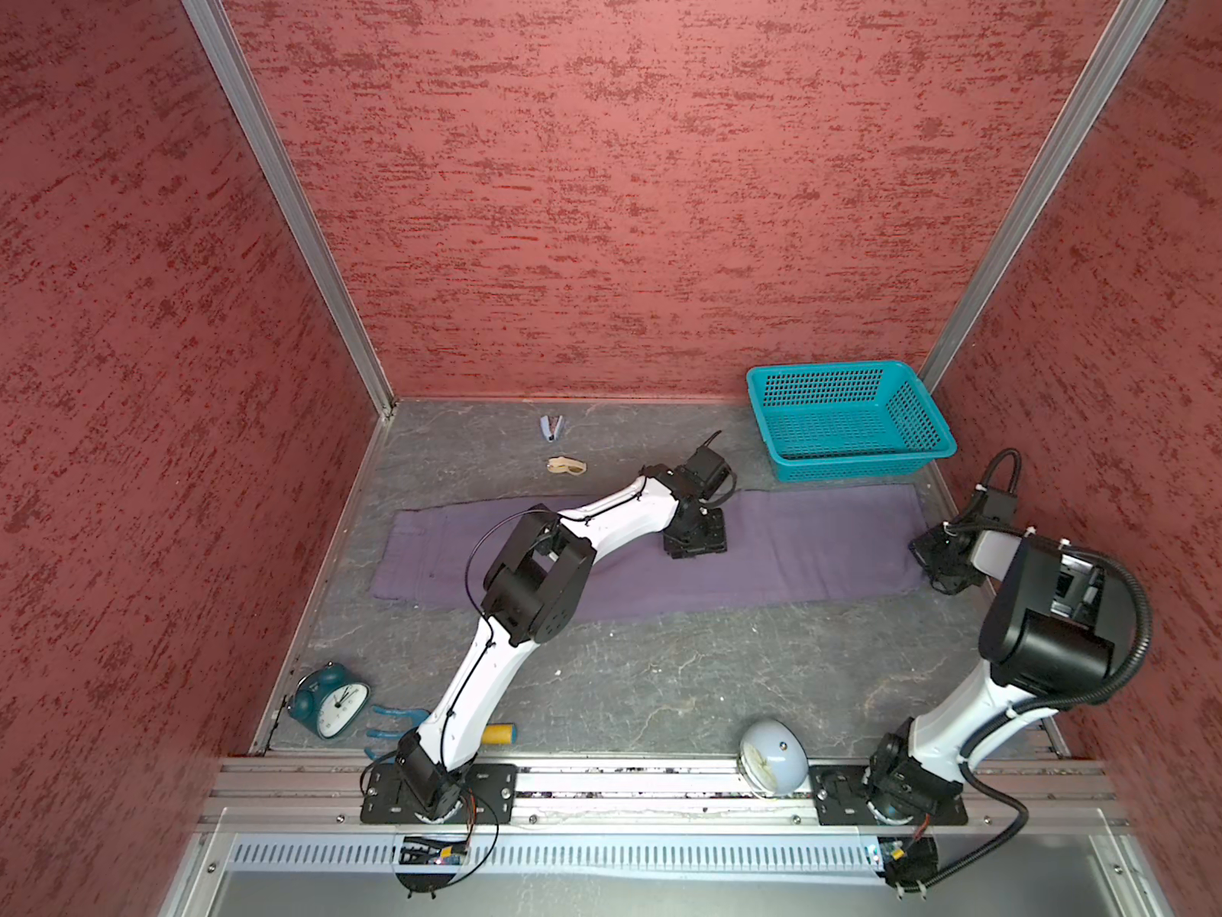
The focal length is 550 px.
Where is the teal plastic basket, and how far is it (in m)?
(848, 417), 1.214 m
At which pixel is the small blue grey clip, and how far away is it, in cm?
(549, 425), 117.1 cm
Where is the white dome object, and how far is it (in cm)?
(771, 752), 71.6 cm
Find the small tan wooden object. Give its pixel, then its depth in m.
(560, 464), 1.104 m
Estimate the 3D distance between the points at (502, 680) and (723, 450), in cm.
69.2
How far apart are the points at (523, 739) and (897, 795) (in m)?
0.502
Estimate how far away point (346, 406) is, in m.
1.119
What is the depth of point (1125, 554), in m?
0.751
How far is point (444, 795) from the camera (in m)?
0.654
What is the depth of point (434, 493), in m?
1.086
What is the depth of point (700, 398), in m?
1.284
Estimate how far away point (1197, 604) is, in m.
0.653
